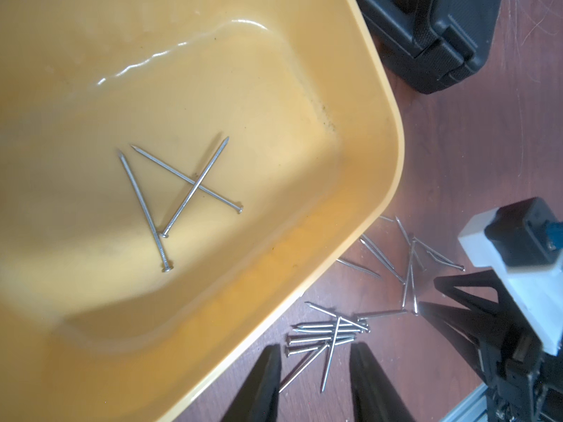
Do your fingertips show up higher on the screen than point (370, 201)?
No.
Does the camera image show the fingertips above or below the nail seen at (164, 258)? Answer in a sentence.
The fingertips appear below the nail seen at (164, 258) in the camera image.
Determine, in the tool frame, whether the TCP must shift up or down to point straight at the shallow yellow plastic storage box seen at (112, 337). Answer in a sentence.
To aim directly at the shallow yellow plastic storage box seen at (112, 337), the end effector must shift, in its own frame, down.
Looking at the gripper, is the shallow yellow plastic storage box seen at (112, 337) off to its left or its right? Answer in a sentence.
To reach the shallow yellow plastic storage box seen at (112, 337), the hand has to go left.
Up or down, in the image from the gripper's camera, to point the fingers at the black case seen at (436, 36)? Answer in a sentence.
To line up on the black case seen at (436, 36), the camera view shows the gripper should go up.
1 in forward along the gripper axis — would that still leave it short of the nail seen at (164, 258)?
Yes
